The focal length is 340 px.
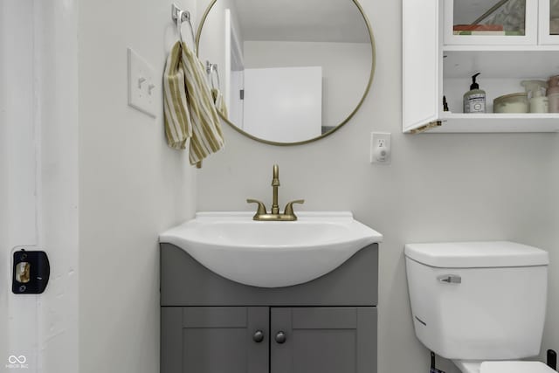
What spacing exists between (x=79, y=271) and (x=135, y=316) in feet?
0.91

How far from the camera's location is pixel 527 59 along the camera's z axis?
1.20 metres

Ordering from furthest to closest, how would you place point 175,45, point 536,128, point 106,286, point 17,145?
point 536,128
point 175,45
point 106,286
point 17,145

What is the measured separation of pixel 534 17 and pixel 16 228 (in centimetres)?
150

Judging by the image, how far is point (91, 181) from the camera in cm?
60

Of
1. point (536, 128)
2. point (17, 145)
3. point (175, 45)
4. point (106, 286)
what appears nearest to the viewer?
point (17, 145)

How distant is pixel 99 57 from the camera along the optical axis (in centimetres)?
63

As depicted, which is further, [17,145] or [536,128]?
[536,128]

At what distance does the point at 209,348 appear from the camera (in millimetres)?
913

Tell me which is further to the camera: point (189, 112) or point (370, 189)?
point (370, 189)

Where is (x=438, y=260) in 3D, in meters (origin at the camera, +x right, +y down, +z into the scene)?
(0.55, 0.26, 1.19)

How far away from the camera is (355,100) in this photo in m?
1.38

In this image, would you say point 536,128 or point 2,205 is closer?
point 2,205

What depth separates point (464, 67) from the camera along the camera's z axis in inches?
50.1

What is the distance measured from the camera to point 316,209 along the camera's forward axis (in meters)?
1.39

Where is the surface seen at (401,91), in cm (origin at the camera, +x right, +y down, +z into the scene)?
(49, -38, 139)

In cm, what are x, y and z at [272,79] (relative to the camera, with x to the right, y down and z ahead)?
(-3, -43, 137)

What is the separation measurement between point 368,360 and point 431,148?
868 mm

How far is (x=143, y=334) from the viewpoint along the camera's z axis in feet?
2.73

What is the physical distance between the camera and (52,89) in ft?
1.67

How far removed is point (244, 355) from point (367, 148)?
2.92 ft

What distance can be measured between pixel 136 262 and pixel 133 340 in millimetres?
173

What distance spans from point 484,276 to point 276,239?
73cm
